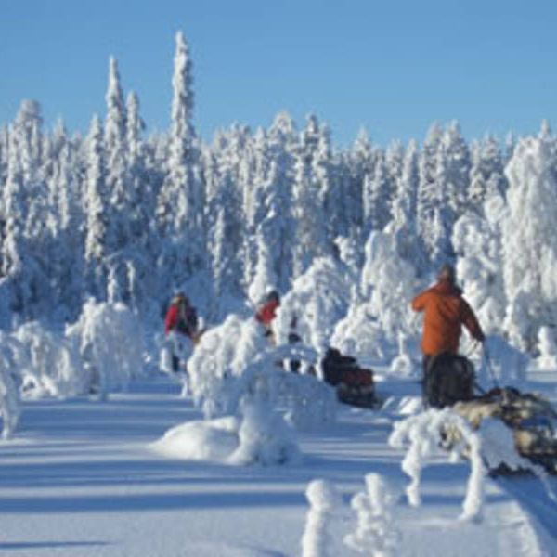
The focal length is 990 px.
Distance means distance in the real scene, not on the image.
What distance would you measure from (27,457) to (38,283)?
45.5 m

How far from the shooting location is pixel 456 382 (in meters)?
10.7

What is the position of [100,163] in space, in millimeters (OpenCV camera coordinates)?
(-9697, -6254, 53812)

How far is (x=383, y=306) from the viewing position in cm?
3080

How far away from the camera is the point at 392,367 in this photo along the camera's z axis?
19.0m

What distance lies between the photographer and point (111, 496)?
6.75m

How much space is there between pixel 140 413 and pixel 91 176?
42970mm

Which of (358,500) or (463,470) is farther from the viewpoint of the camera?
(463,470)

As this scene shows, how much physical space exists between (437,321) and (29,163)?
162 ft

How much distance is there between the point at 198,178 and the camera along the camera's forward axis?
56375 millimetres

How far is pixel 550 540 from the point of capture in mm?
6051

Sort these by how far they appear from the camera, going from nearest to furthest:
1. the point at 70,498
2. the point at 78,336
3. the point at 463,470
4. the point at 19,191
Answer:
the point at 70,498 → the point at 463,470 → the point at 78,336 → the point at 19,191

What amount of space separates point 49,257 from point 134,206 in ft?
24.7

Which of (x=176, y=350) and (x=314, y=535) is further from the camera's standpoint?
(x=176, y=350)

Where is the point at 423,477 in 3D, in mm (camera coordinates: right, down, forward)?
(1130, 1549, 7672)

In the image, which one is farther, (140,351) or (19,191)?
(19,191)

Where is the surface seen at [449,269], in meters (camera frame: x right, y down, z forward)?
(2.00, -0.10, 11.54)

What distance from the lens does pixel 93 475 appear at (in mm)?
7516

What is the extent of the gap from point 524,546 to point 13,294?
47548 millimetres

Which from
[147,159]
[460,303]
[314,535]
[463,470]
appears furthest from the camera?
[147,159]

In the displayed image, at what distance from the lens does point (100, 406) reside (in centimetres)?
1258

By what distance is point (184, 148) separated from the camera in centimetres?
5588

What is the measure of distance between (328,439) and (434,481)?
2529mm
